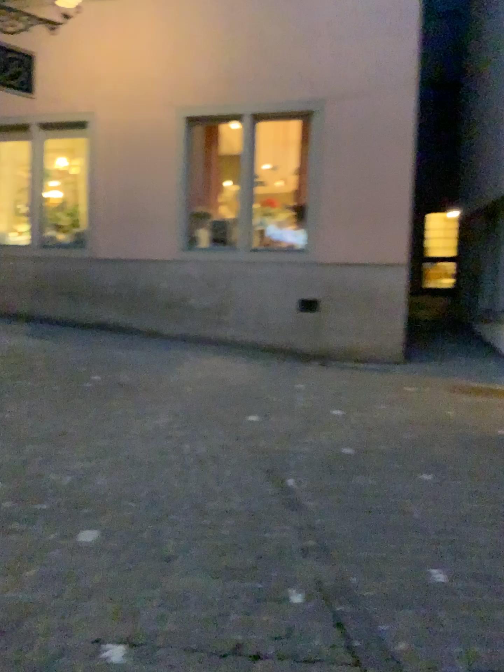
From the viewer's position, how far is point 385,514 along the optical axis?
9.73ft

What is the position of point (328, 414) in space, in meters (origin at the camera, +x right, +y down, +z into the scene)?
(0.66, 0.73, 4.77)

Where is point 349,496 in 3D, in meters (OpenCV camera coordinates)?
(0.56, 0.95, 3.18)

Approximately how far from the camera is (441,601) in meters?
2.22

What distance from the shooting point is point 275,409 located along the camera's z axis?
4879 mm

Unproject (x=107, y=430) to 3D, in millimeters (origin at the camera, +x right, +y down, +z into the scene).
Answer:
(-1016, 722, 3977)

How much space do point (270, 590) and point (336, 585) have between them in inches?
11.1

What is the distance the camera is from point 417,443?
162 inches

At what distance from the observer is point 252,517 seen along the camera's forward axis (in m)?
2.87

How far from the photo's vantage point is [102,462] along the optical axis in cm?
339

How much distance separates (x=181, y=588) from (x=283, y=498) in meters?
1.02

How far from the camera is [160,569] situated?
232 cm

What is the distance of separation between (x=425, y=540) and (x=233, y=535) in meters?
0.92

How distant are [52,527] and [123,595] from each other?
64cm

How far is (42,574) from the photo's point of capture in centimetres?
223

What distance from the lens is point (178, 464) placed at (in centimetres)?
347
